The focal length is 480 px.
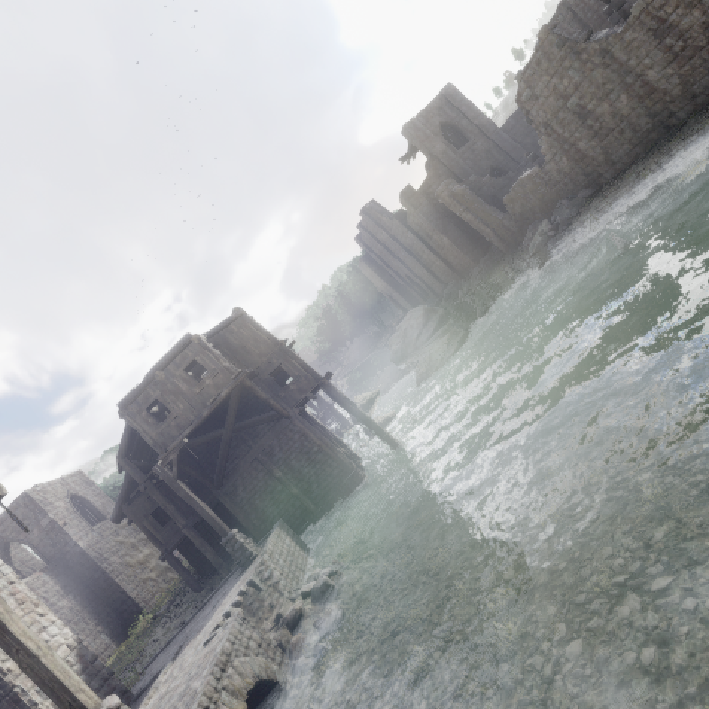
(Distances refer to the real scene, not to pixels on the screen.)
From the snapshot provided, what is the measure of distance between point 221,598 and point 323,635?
688cm

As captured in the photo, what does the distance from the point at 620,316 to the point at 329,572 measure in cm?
1030

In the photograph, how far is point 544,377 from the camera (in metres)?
13.8

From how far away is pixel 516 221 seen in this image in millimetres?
32657

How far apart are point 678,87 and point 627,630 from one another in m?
21.5

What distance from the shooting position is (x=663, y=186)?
58.2ft

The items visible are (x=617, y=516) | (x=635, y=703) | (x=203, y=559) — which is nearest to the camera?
(x=635, y=703)

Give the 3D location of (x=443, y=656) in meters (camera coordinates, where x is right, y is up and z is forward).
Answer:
(1.31, -4.44, 7.20)

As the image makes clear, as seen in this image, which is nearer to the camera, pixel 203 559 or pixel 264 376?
pixel 264 376

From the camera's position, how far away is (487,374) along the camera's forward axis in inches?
764

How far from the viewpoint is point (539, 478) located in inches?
363

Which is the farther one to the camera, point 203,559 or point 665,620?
point 203,559

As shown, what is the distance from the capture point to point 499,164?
41237 millimetres

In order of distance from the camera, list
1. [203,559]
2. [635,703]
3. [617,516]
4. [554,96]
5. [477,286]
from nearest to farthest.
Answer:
[635,703], [617,516], [554,96], [203,559], [477,286]

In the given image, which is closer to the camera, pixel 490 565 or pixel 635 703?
pixel 635 703

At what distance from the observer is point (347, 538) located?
16015 millimetres

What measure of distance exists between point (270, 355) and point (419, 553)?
14.6 meters

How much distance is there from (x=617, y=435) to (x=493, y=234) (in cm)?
2974

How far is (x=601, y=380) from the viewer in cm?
1059

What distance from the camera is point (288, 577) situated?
14.9 meters

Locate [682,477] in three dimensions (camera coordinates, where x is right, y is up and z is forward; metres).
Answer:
(4.23, -1.57, 6.23)

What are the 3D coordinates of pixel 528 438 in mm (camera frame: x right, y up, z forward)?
(4066, -1948, 11278)

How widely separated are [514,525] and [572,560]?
1.99 metres
